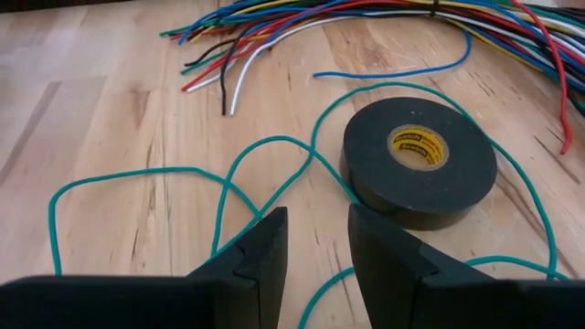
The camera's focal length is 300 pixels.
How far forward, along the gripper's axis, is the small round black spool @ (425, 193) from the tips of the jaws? Roughly 2.9 cm.
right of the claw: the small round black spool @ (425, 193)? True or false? True.
